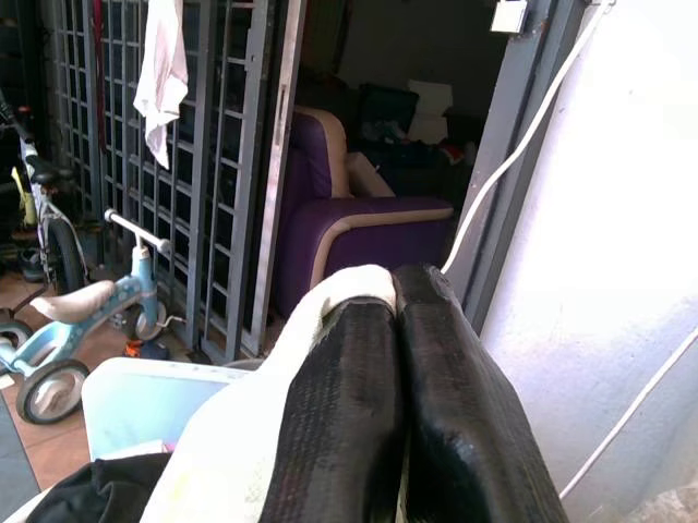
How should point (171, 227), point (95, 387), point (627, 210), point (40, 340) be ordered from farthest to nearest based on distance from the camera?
point (171, 227), point (40, 340), point (627, 210), point (95, 387)

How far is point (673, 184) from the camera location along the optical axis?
605 mm

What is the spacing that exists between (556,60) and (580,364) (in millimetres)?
477

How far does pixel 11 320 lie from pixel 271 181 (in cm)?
83.4

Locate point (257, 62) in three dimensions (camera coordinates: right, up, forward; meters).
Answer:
(-0.227, 0.476, 1.085)

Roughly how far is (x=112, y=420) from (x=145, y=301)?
100.4 centimetres

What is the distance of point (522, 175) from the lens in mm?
704

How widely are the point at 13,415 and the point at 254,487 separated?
1414mm

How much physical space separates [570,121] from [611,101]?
58 millimetres

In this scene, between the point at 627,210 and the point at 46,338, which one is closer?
the point at 627,210

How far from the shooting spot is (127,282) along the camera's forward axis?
1.349 metres

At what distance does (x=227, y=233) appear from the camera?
134.9cm

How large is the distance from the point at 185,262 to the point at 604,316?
47.95 inches

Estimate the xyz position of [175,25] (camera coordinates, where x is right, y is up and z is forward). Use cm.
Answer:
(-43.2, 56.8, 108.3)

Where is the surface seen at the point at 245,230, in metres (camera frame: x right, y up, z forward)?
(-0.292, 0.071, 1.236)

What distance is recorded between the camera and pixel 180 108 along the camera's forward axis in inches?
52.27

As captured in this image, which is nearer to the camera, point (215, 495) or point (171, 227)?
point (215, 495)

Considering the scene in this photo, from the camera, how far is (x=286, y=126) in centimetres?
127.7

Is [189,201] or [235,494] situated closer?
[235,494]

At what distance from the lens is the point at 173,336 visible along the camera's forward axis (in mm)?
1537

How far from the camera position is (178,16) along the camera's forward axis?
1081 millimetres

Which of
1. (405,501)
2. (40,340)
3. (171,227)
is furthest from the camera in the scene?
(171,227)

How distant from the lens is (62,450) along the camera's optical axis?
106.5 cm
